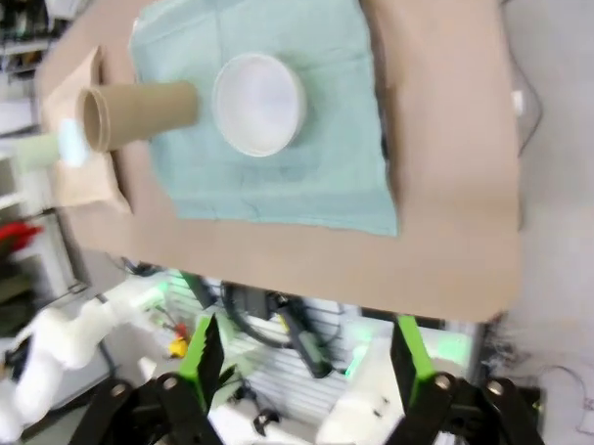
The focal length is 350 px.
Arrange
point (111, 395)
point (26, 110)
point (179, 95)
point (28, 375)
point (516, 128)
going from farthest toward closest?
1. point (26, 110)
2. point (28, 375)
3. point (179, 95)
4. point (516, 128)
5. point (111, 395)

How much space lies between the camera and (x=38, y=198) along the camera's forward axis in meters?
3.390

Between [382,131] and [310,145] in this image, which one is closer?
[382,131]

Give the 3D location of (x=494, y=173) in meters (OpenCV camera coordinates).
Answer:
(0.192, -0.048, 0.308)

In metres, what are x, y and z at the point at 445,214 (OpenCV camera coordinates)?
(0.156, -0.009, 0.351)

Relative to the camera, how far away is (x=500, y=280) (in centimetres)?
33.6

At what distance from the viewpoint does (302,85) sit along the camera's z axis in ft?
1.258

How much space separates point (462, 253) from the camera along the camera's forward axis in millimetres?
353

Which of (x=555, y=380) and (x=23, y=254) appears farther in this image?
(x=23, y=254)

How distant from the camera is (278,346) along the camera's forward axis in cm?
80.3

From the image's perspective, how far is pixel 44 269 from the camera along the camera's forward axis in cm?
352.9

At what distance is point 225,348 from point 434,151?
2.396 feet

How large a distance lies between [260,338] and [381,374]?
385mm

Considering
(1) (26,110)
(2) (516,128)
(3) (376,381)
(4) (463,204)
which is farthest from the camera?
(1) (26,110)

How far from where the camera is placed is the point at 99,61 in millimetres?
597

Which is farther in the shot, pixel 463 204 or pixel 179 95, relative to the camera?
pixel 179 95

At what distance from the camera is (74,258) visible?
370.0 centimetres

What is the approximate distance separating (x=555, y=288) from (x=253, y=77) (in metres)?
1.278

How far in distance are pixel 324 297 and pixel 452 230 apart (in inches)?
8.12

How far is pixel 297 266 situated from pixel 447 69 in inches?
12.54

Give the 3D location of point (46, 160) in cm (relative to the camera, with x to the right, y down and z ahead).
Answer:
(-60.7, -15.2, 70.4)

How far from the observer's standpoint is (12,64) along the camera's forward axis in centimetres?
222.9

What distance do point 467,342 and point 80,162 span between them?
0.840 meters
